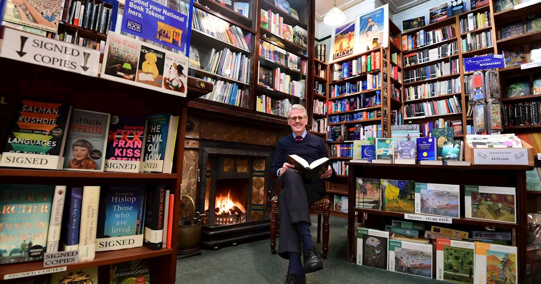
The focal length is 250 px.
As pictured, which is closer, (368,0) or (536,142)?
(536,142)

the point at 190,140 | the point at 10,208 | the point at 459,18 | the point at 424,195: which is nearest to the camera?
the point at 10,208

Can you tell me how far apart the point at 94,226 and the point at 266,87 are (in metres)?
2.21

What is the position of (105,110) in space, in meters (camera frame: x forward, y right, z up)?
(1.07, -0.72, 0.14)

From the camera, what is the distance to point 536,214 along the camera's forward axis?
1.70 metres

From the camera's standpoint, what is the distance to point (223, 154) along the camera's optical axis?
7.68 feet

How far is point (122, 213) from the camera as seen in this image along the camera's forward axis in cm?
100

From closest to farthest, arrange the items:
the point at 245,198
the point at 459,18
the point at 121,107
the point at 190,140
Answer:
the point at 121,107, the point at 190,140, the point at 245,198, the point at 459,18

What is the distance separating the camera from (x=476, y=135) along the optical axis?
1708mm

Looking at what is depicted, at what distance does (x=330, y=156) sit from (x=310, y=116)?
58.9 inches

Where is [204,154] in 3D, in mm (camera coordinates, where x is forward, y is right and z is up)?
(2188, -585, -115)

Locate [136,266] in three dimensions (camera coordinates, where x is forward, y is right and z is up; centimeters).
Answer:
(104, -57, -53)

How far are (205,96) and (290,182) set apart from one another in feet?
3.93

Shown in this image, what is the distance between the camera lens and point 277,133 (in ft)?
9.11

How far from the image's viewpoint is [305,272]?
1399 millimetres

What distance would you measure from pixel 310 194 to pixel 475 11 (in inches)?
147

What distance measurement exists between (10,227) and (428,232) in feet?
7.35

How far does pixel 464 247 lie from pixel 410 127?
880 millimetres

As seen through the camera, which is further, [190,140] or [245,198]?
[245,198]

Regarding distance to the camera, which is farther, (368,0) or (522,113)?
(368,0)

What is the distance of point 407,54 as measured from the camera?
416 centimetres

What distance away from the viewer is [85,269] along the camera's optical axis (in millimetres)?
913

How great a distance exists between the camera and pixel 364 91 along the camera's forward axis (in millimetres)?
3975
